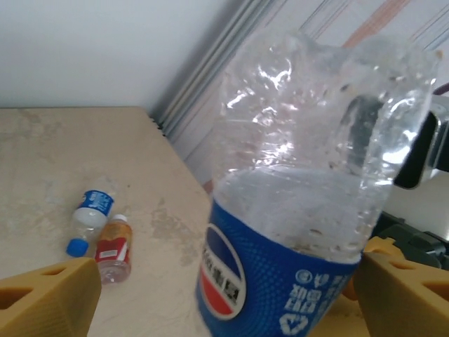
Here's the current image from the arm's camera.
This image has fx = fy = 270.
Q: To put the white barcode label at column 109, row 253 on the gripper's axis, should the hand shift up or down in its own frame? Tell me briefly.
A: It's down in the gripper's frame.
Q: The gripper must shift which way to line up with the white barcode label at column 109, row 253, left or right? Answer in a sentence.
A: From the hand's current position, the white barcode label at column 109, row 253 is to the left.
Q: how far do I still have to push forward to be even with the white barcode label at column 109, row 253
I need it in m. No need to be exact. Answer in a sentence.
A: Ignoring sideways offset, the white barcode label at column 109, row 253 is ahead of the fingertips along the gripper's axis by 0.26 m.
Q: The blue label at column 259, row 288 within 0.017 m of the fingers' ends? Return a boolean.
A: false
